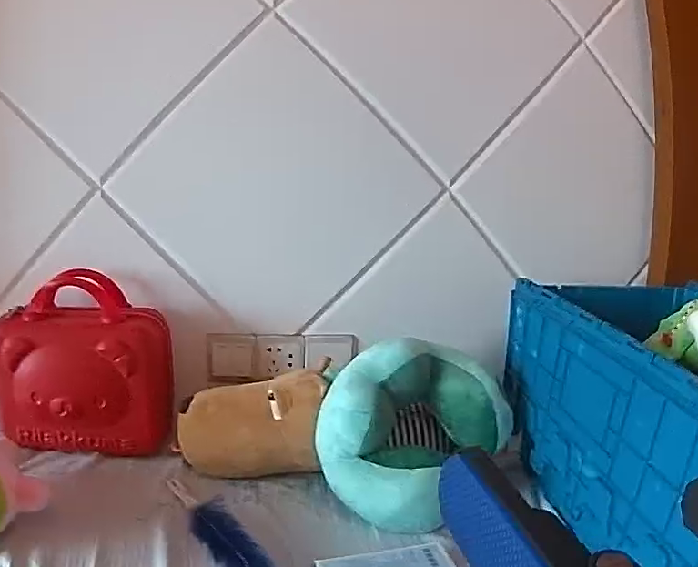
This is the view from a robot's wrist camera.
Input: What's the straight distance from the crate at pixel (661,444) over to the spot at (0,90)? Report lengths in cm. Round it. Digits only.
Output: 109
Input: Estimate how far from the lens the crate at pixel (661,444) is. Report lengths in cm. Round it. Digits only.
Output: 48
Input: How far does the spot at (619,340) lie from the point of view of this shot? Report lengths in cm. Round it. Digits only.
Output: 60
Input: depth from camera for the spot at (90,306)
Report lengths in cm. Round it. Digits only.
Output: 87
Input: Along the viewing direction, how far away is the spot at (424,2)? Report lengths in cm. Round it. Digits only.
Output: 90
